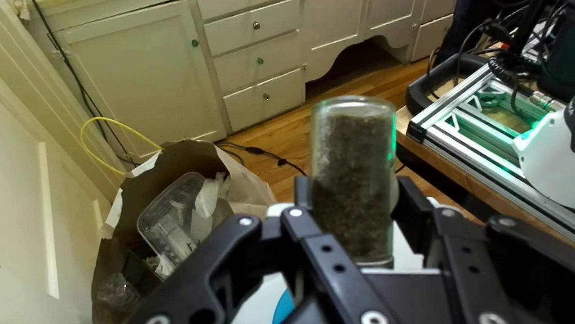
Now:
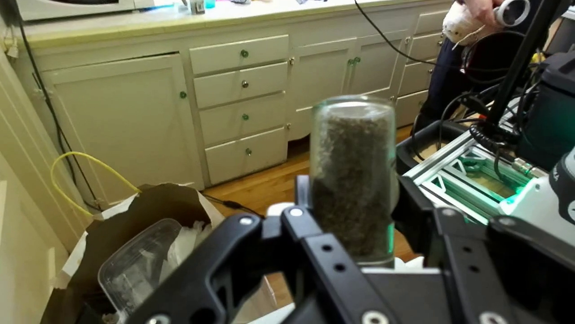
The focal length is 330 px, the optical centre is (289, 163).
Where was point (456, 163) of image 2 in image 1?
[472, 99]
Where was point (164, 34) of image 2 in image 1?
out of view
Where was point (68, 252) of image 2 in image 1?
[110, 203]
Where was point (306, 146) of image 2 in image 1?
[324, 86]
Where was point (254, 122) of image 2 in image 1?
[269, 66]
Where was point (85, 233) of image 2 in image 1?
[120, 190]
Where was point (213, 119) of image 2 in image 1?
[227, 66]
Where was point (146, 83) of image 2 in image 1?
[157, 34]
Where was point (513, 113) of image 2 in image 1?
[539, 39]
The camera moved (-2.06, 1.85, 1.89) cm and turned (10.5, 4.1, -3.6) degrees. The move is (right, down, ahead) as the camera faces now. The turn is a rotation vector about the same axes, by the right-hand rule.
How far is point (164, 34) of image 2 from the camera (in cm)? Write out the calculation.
Match in image 1: out of view, so can't triangulate
Estimated depth ≈ 125.4 cm
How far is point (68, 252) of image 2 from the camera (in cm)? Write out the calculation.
Match in image 1: (110, 203)
Lens distortion: small
Corrected for the turn = (110, 203) rotated by (-10.5, -4.1, 3.6) degrees = (66, 256)
Parallax in y = 256 - 252 = 4 px, too small to triangulate
Estimated depth ≈ 149.6 cm
